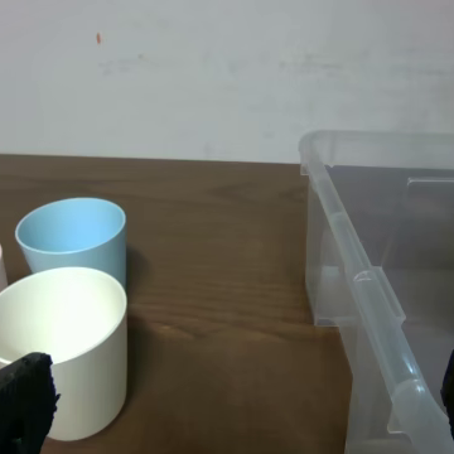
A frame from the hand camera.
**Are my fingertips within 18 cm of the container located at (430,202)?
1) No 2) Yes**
1) No

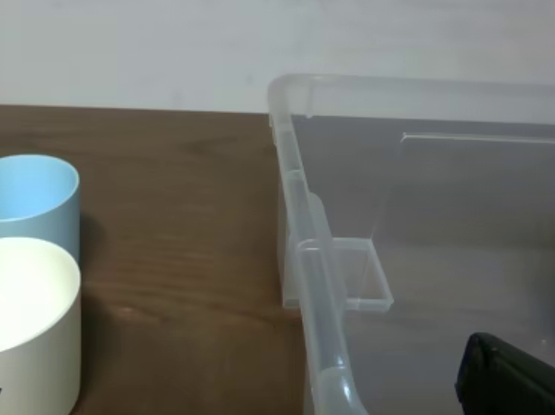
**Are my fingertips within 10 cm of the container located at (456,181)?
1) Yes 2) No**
2) No

